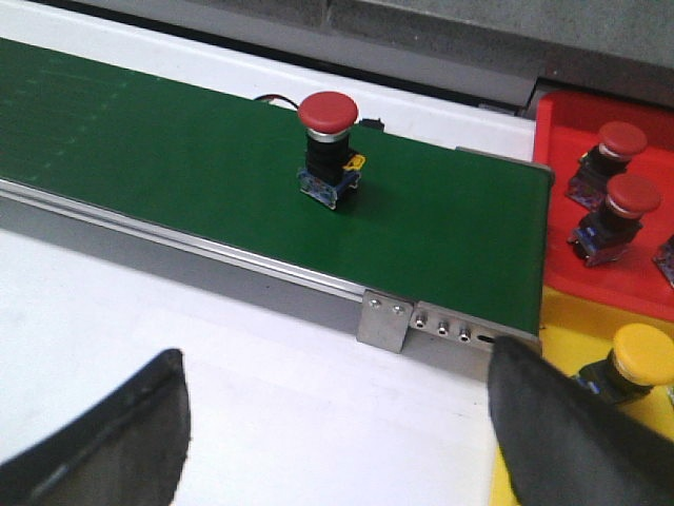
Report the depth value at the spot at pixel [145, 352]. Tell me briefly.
The depth is 37.5 cm.
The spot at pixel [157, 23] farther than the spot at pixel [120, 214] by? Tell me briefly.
I'd say 26.5 cm.
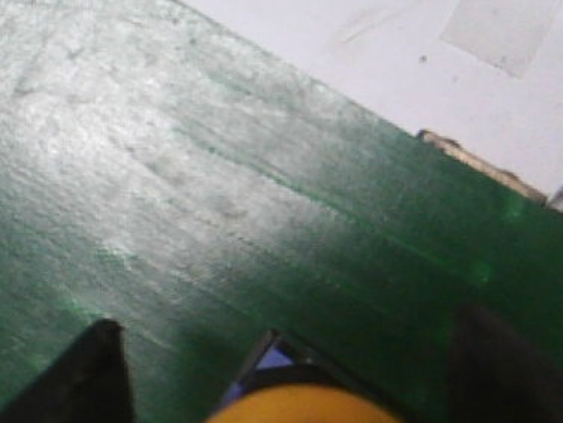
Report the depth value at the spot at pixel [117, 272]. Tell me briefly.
The depth is 16.6 cm.
